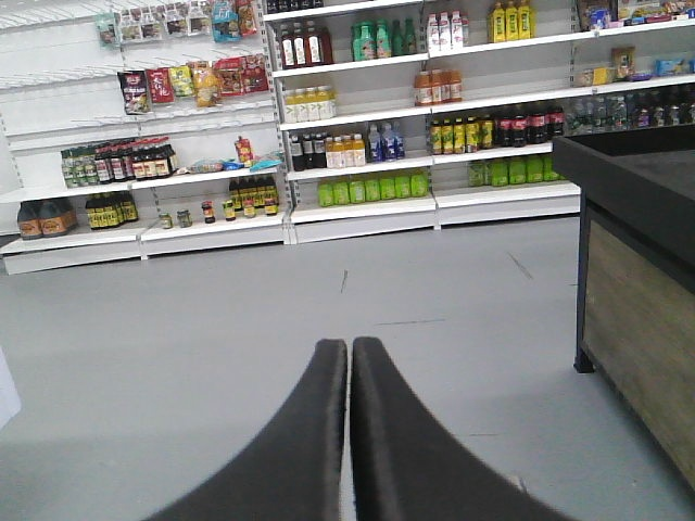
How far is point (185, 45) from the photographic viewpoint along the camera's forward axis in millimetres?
3297

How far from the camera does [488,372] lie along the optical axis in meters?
1.757

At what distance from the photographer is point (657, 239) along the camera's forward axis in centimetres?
103.2

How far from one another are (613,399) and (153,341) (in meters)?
1.716

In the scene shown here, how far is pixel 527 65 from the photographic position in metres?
3.250

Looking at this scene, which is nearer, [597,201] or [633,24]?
[597,201]

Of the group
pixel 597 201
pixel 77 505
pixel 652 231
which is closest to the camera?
pixel 652 231

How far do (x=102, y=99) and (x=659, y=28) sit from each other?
324.6 cm

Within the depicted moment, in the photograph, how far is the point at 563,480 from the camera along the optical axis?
4.279ft

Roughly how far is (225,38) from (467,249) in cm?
190.0

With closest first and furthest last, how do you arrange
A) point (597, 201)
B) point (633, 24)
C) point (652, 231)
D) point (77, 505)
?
point (652, 231) → point (597, 201) → point (77, 505) → point (633, 24)

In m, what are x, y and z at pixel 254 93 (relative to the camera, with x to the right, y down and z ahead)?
(-0.564, -0.948, 3.372)

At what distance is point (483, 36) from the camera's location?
319.6 centimetres

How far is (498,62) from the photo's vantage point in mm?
3248

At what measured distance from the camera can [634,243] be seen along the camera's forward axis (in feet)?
4.095

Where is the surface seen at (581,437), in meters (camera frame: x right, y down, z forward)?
(0.625, 0.511, 1.431)

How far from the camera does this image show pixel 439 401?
64.72 inches

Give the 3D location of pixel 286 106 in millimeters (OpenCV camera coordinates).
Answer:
(-338, -798, 3102)

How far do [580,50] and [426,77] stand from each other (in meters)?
0.944

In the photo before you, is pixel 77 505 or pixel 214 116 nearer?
pixel 77 505

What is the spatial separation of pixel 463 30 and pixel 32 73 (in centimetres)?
263.0

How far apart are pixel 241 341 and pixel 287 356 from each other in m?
0.252
